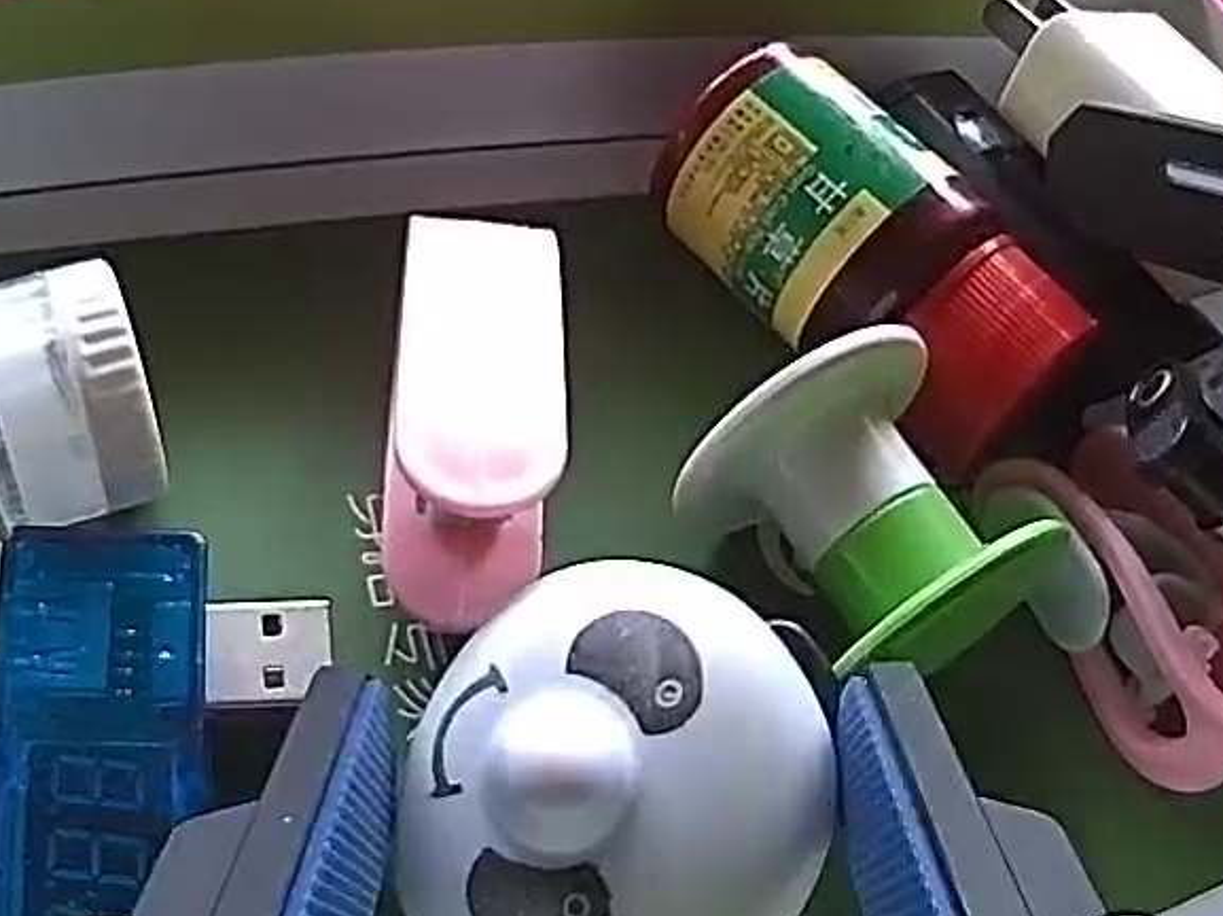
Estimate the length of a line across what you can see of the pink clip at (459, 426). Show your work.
Physical size: about 1.8 cm
Edge pixels: (386, 419), (570, 437)
Size in the image = sqrt((570 - 386)^2 + (437 - 419)^2) = 185 px
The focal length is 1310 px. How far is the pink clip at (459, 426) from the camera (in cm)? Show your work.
Distance from the camera = focal length * physical size / size in the image = 1310 * 1.8 / 185 = 12.7 cm
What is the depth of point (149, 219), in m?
0.167
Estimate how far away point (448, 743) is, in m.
0.113
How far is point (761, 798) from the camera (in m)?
0.109
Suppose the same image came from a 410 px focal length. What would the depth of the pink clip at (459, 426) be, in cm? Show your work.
Distance from the camera = focal length * physical size / size in the image = 410 * 1.8 / 185 = 4.0 cm
